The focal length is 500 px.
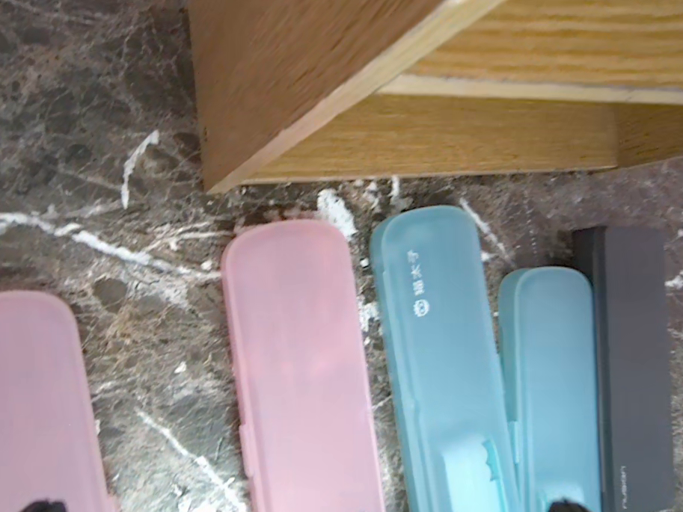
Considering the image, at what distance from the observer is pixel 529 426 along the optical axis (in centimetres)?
35.0

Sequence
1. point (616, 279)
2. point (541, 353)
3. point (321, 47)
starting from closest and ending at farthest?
point (321, 47), point (541, 353), point (616, 279)

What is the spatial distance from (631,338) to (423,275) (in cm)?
18.5

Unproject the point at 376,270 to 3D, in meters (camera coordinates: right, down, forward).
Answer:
(0.020, 0.008, 0.312)

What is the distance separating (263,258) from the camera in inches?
10.57

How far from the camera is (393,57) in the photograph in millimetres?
113

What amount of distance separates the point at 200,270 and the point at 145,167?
0.194 feet

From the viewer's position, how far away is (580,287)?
0.377 metres

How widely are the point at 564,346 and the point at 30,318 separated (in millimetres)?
333

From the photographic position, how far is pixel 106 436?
245mm

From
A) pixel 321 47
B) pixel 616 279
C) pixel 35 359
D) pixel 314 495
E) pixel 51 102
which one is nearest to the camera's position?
pixel 321 47

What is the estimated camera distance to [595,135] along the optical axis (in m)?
0.386

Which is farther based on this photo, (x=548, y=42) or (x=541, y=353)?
(x=541, y=353)

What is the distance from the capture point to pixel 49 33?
0.788 ft

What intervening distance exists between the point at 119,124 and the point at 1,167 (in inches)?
2.29

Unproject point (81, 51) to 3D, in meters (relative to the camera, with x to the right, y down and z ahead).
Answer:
(-0.134, -0.099, 0.247)

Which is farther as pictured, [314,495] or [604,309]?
[604,309]

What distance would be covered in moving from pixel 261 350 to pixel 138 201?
9.8 cm

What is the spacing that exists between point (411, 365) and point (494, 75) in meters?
0.201

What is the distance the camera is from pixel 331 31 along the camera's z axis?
0.422ft

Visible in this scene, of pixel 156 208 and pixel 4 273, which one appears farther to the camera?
pixel 156 208

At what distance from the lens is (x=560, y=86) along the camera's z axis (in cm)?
15.3

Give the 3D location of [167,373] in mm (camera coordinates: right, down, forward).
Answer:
(-93, 58, 260)
